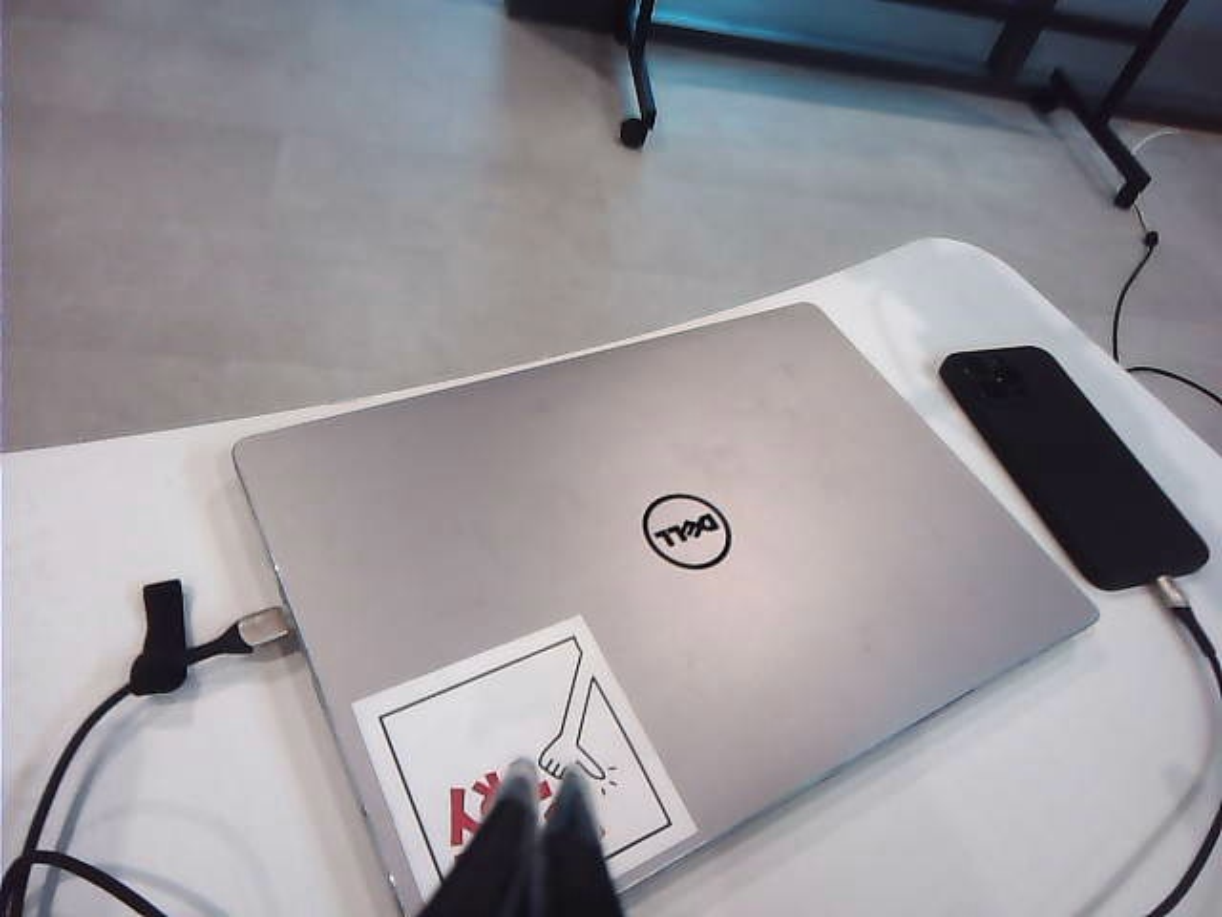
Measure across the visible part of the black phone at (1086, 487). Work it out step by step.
Actual span ≈ 15.9 cm
Edge pixels: (975, 352), (1158, 575)
Span in the image = sqrt((1158 - 975)^2 + (575 - 352)^2) = 288 px
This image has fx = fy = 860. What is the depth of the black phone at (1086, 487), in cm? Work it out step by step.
Distance from the camera = focal length * actual span / span in the image = 860 * 15.9 / 288 = 47.5 cm
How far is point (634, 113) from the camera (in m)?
1.986
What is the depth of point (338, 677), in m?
0.309
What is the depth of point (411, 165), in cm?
169.1
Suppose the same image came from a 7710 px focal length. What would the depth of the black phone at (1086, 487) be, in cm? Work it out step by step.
Distance from the camera = focal length * actual span / span in the image = 7710 * 15.9 / 288 = 425.7 cm
